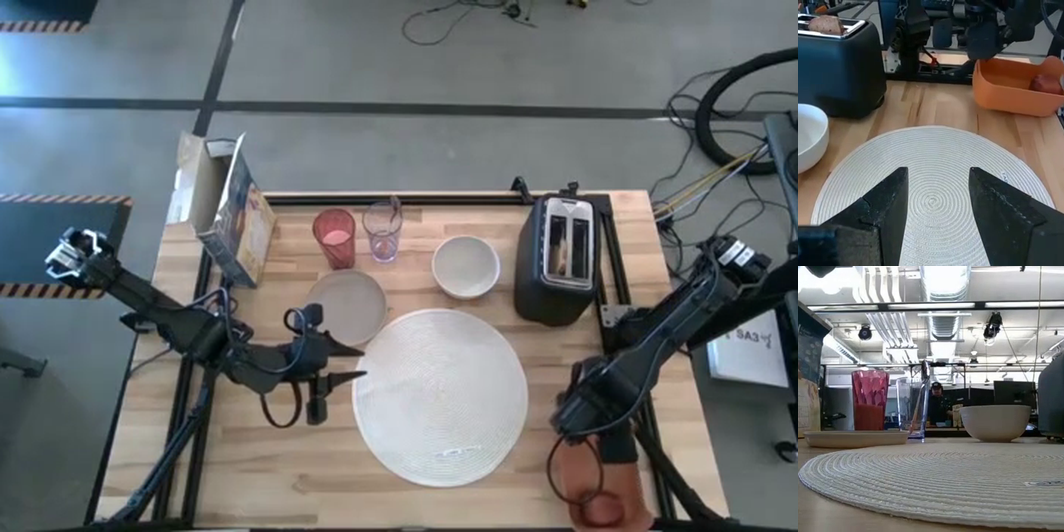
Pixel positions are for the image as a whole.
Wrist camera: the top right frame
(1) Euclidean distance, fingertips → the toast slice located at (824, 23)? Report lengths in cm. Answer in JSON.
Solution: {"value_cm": 42.8}
